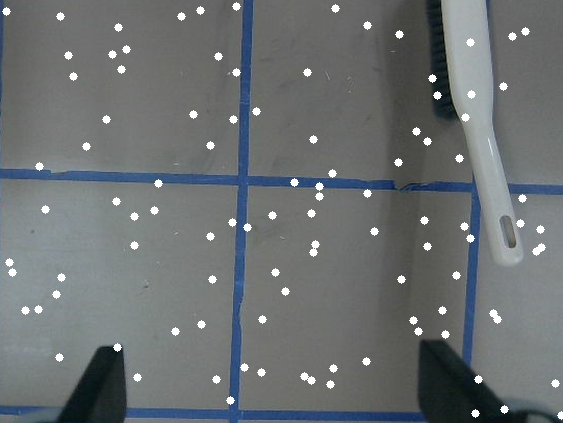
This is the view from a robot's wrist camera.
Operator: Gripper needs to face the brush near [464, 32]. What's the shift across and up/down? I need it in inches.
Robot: right by 7.6; up by 6.3
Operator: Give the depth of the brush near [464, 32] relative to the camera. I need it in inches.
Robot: 16.9
